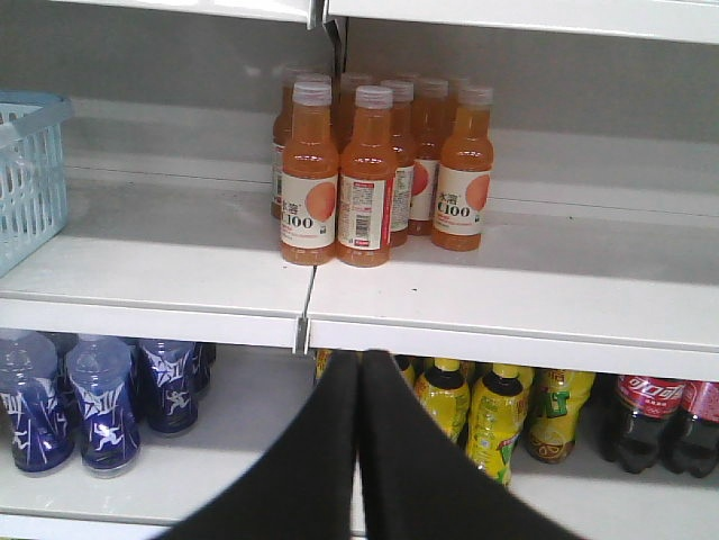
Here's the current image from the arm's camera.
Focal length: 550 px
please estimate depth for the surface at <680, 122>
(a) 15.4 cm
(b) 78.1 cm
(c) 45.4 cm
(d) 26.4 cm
b
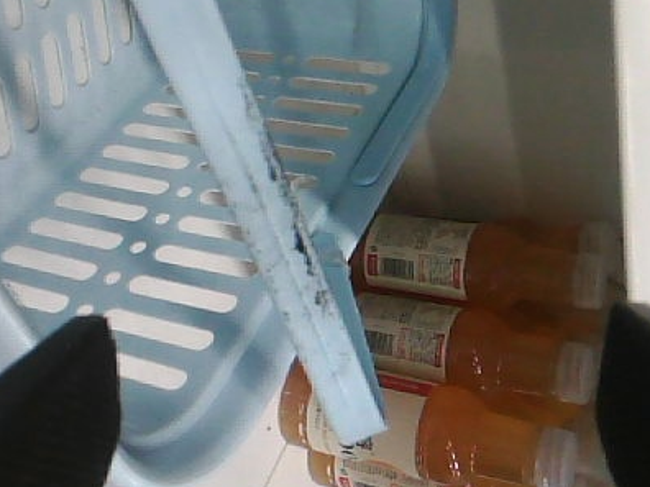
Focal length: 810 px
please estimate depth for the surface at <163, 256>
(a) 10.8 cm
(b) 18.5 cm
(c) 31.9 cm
c
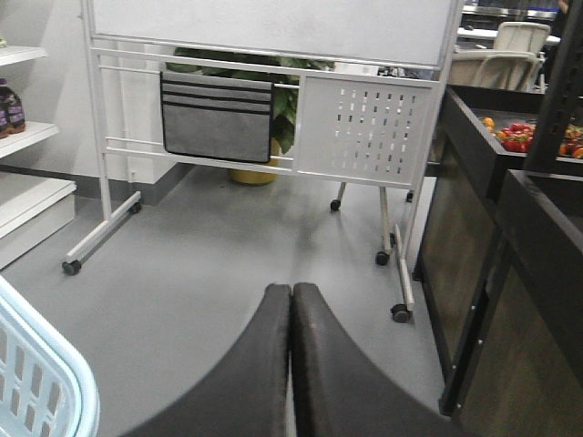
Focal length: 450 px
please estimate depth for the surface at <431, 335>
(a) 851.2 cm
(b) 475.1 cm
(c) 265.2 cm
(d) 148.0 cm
d
